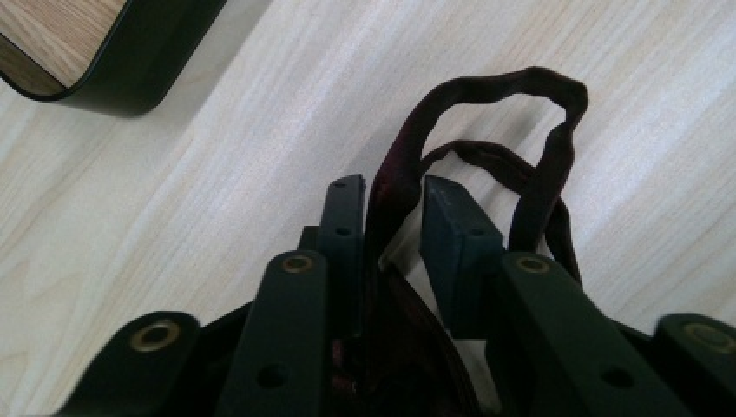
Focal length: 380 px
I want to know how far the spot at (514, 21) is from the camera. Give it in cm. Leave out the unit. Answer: 11.5
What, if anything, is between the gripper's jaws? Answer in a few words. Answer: A dark maroon strap
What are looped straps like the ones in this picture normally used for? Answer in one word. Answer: Carrying
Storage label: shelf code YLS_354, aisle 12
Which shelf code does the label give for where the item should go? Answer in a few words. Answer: YLS_354
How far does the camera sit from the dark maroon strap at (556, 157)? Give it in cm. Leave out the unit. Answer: 10.4
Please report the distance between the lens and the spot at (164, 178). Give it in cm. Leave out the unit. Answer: 13.6
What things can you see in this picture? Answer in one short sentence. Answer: A dark gripper, a dark maroon item with looped straps, and part of a black-rimmed object on a pale wood-grain surface.
